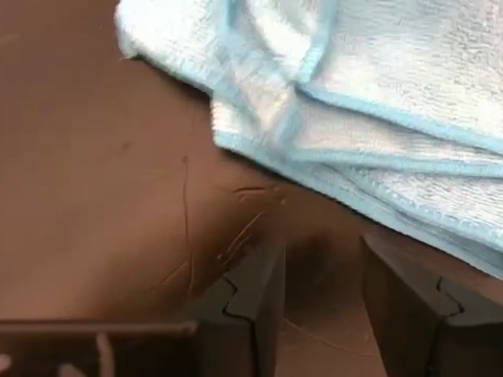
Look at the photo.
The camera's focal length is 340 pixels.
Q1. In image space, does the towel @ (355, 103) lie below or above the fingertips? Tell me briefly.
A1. In the photo, the towel @ (355, 103) is above the fingertips.

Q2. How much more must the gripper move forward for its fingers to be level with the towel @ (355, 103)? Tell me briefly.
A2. 2.5 centimeters forward.

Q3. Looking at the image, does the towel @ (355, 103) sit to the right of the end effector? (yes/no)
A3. Yes.

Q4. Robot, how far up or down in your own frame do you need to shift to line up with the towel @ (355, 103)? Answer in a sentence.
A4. You need 4.4 centimeters up.

